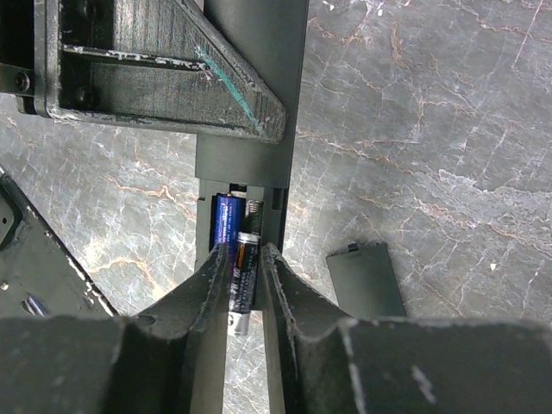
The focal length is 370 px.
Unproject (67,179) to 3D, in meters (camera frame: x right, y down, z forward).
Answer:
(-0.189, -0.025, 0.325)

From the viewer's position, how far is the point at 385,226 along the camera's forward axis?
0.237 m

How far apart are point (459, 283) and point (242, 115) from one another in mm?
168

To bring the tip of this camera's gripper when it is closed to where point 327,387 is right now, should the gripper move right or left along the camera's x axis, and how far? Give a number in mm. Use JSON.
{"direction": "right", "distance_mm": 18}

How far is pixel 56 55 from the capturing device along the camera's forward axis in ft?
0.388

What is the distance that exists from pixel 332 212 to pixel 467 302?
9.4 cm

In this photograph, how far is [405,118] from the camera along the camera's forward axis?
0.232 metres

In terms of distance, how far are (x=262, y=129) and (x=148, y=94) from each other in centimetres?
4.4

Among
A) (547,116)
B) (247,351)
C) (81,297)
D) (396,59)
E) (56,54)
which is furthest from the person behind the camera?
(81,297)

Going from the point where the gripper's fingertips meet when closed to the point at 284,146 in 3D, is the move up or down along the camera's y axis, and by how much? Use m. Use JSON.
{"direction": "up", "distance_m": 0.040}

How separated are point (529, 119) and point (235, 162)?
17.0 centimetres

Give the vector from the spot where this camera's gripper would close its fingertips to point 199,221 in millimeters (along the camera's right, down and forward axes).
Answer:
(-20, -11, 6)

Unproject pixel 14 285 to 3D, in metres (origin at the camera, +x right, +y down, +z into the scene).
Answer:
(-0.256, 0.076, 0.344)

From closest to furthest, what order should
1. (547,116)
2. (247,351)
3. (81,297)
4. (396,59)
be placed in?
(547,116)
(396,59)
(247,351)
(81,297)

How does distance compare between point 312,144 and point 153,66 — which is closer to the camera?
point 153,66

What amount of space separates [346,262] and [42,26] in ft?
0.647

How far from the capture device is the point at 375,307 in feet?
0.767

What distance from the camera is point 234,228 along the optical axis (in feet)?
0.497

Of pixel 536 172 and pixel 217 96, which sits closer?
pixel 217 96

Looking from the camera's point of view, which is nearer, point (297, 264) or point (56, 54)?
point (56, 54)

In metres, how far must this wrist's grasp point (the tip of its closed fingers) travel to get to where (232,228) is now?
0.010

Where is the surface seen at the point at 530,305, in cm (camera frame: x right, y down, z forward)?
(13.9, 5.4, 21.3)

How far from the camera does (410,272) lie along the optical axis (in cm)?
23.2

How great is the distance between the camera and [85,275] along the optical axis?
1.047 feet

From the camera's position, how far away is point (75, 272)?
32.2 centimetres

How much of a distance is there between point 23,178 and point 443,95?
366 mm

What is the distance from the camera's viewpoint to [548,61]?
20.9 cm
